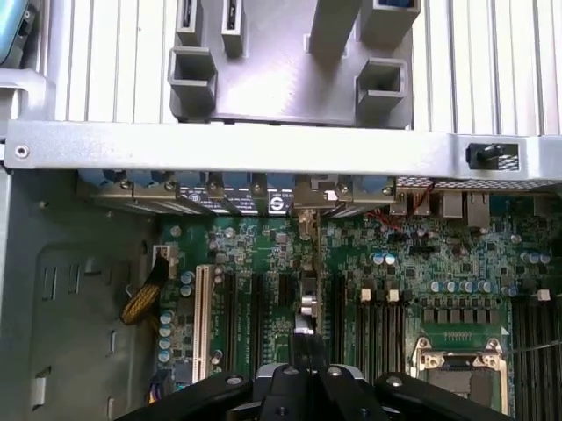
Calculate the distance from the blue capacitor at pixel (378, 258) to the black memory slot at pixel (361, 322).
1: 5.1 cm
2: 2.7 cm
1: 5.1 cm
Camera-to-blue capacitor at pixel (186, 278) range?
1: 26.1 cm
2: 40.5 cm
1: 26.1 cm
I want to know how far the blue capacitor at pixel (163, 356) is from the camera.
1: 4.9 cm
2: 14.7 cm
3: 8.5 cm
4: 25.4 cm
4: 25.4 cm
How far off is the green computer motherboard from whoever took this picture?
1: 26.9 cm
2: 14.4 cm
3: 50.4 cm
1: 26.9 cm
